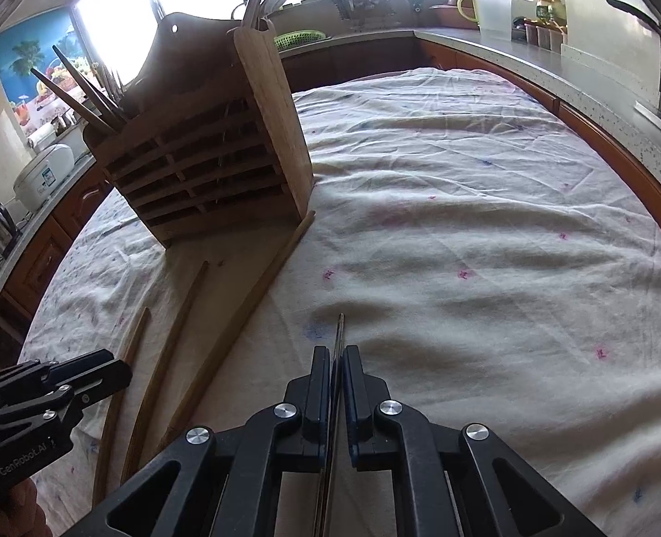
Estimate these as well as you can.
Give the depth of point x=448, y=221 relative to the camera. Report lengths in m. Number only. 0.167
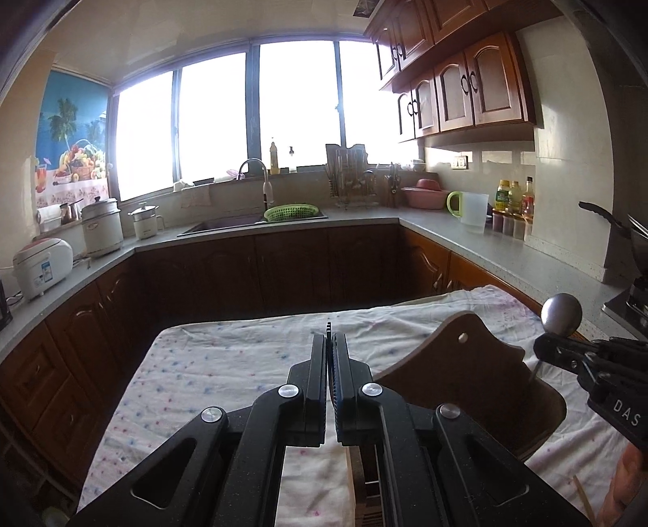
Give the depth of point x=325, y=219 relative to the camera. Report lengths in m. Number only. 1.162
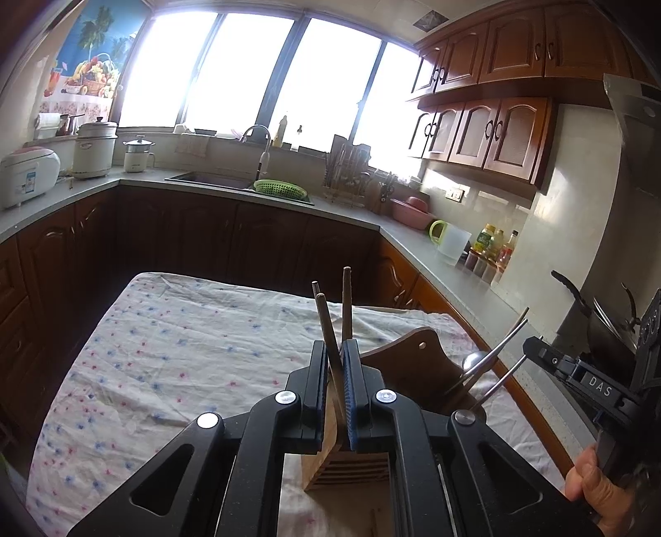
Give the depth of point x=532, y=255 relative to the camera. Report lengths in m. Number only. 0.722
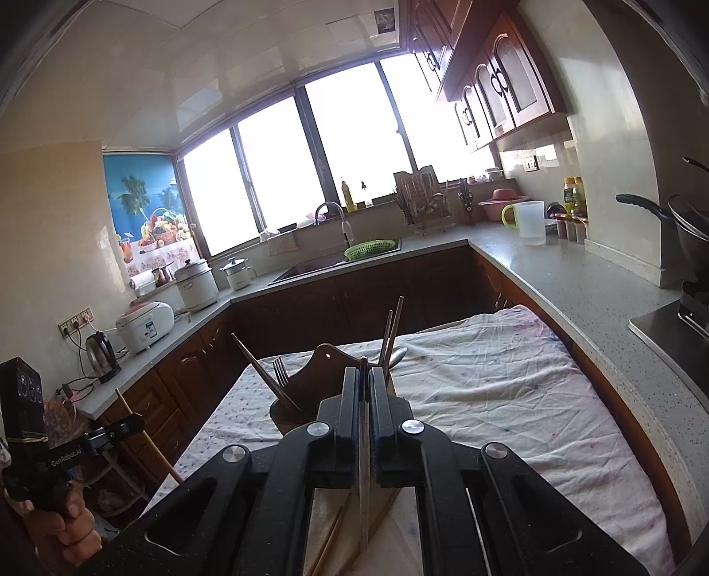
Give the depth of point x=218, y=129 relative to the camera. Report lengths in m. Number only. 1.820
